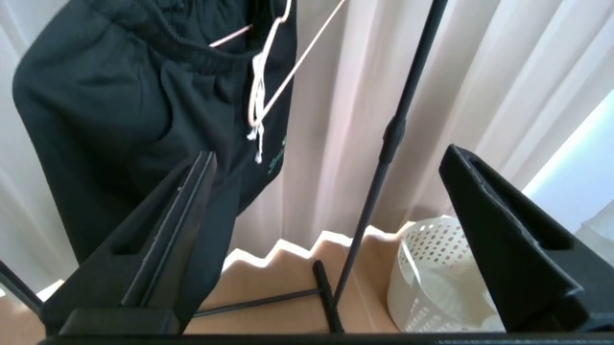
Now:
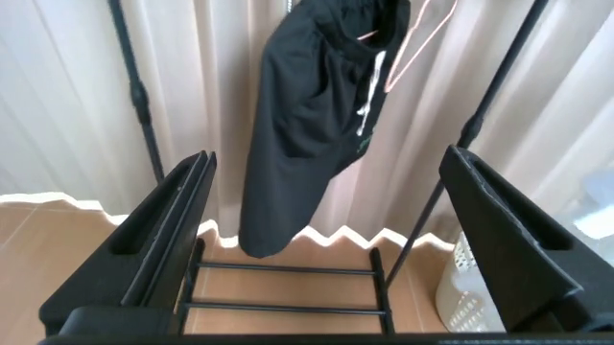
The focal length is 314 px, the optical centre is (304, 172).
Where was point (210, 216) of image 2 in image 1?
hidden
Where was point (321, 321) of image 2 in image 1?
out of view
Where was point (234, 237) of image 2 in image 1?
hidden
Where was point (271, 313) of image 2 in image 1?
out of view
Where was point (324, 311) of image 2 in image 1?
out of view
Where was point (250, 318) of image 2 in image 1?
out of view
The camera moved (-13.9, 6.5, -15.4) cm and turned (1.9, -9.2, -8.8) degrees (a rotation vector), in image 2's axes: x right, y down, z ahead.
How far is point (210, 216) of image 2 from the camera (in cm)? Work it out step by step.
Same point in image 1: hidden, so can't triangulate
Estimated depth ≈ 132.0 cm
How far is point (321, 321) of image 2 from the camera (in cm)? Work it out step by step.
Same point in image 1: out of view, so can't triangulate
Estimated depth ≈ 116.6 cm
